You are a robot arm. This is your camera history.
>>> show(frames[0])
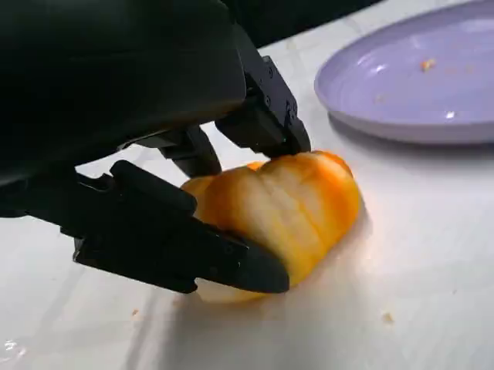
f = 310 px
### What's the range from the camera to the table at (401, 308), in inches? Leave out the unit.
4.6

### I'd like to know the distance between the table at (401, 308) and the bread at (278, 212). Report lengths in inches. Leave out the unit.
2.4

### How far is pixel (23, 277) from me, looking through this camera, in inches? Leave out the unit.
8.8

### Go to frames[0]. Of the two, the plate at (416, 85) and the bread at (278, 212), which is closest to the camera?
bread

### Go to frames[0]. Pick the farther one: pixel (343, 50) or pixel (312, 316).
pixel (343, 50)

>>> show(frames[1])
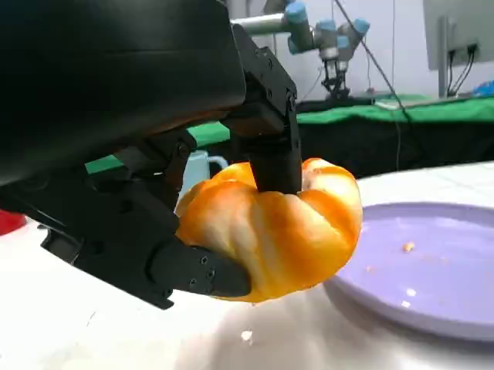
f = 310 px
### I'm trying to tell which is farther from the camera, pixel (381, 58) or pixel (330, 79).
pixel (381, 58)

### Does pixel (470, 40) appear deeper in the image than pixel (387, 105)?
yes

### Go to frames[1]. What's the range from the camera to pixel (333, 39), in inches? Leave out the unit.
47.8

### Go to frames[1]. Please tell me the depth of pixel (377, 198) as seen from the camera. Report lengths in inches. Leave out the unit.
17.4

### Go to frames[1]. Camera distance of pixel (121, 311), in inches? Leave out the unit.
9.6

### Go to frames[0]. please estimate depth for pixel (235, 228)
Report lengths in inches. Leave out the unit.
4.5

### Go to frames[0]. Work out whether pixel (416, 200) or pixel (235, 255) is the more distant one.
pixel (416, 200)

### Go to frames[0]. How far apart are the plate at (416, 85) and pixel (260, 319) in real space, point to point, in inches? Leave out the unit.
8.1

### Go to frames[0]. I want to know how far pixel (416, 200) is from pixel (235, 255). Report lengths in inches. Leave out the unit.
4.0

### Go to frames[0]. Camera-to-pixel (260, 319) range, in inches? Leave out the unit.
5.2

